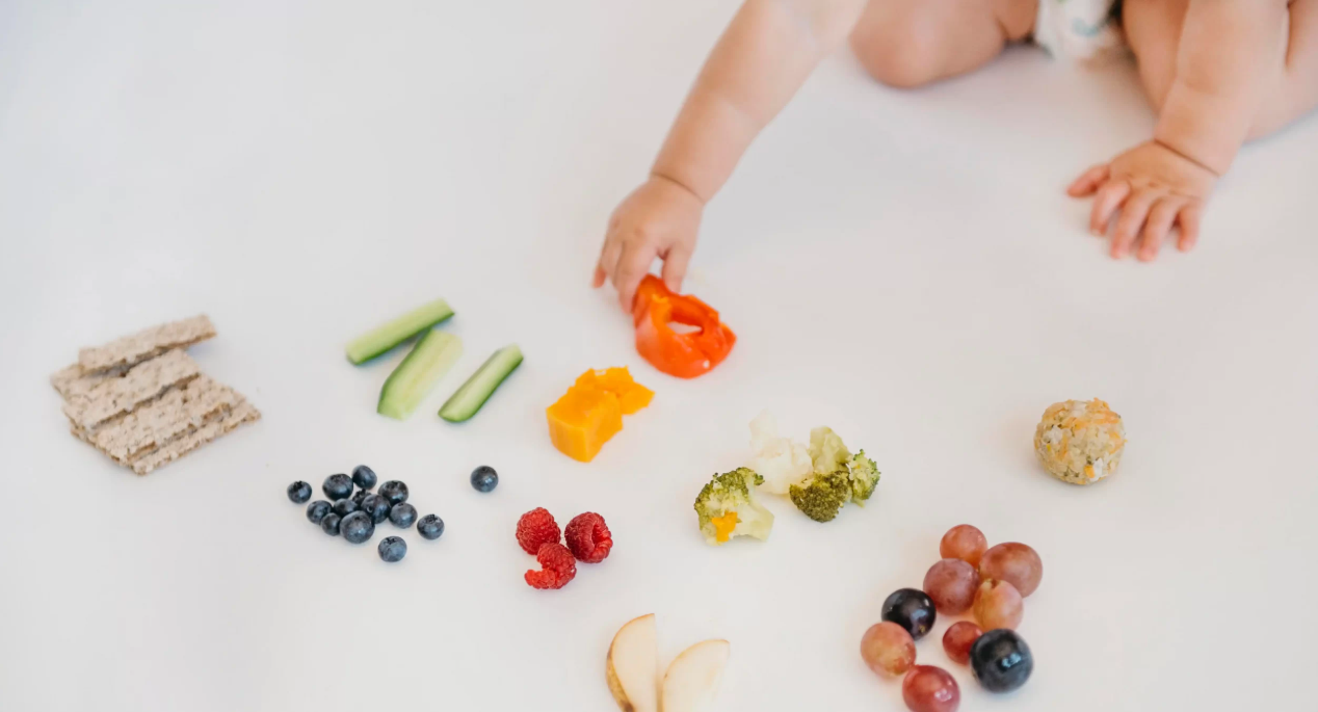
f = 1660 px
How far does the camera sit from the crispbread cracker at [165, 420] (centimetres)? 76.9 centimetres
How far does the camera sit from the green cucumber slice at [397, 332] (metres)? 0.829 metres
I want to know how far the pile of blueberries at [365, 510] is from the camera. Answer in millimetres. 734 millimetres
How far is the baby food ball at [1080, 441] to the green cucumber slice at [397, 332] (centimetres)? 33.4 centimetres
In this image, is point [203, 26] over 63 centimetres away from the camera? yes
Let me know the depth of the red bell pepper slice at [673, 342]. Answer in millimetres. 797 millimetres
